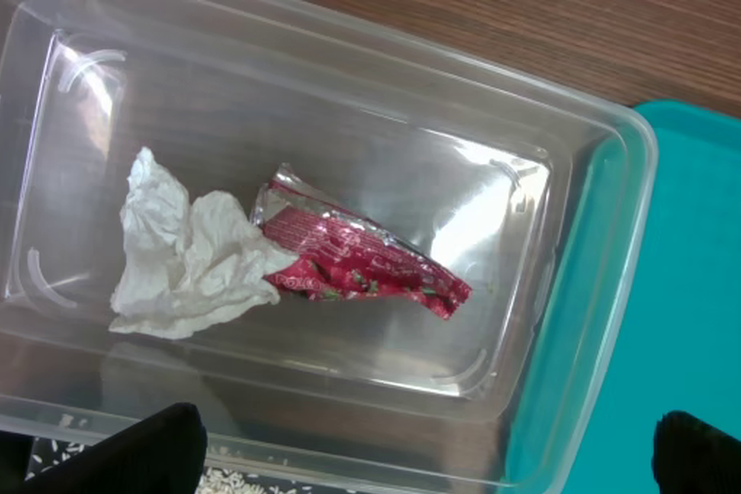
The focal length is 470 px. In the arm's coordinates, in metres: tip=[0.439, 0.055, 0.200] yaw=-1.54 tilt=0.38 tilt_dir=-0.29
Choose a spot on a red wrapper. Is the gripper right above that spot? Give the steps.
Red wrapper: at (358, 263)
Going straight down, the gripper lands at: (391, 294)
Error right in the picture: about -0.018 m
Error up in the picture: about 0.018 m
Picture right, in the arm's axes = (cos(yaw), sin(yaw)) = (cos(-1.54), sin(-1.54)) = (0.031, -1.000)
Picture up, in the arm's axes = (-sin(yaw), cos(yaw)) = (1.000, 0.031)
Move = error right * picture right + error up * picture up = -0.018 * (0.031, -1.000) + 0.018 * (1.000, 0.031) = (0.017, 0.019) m
Goal = tip + move = (0.439, 0.055) + (0.017, 0.019) = (0.456, 0.074) m
Distance to move = sqrt(0.017^2 + 0.019^2) = 0.025 m
Lined up (within 0.02 m)? 0.025 >= 0.02, so no
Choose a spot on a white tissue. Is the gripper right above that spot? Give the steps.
White tissue: at (202, 254)
Going straight down, the gripper lands at: (391, 294)
Error right in the picture: about -0.096 m
Error up in the picture: about 0.023 m
Picture right, in the arm's axes = (cos(yaw), sin(yaw)) = (cos(-1.54), sin(-1.54)) = (0.031, -1.000)
Picture up, in the arm's axes = (-sin(yaw), cos(yaw)) = (1.000, 0.031)
Move = error right * picture right + error up * picture up = -0.096 * (0.031, -1.000) + 0.023 * (1.000, 0.031) = (0.020, 0.097) m
Goal = tip + move = (0.439, 0.055) + (0.020, 0.097) = (0.459, 0.152) m
Distance to move = sqrt(0.020^2 + 0.097^2) = 0.099 m
Lined up (within 0.02 m)? 0.099 >= 0.02, so no
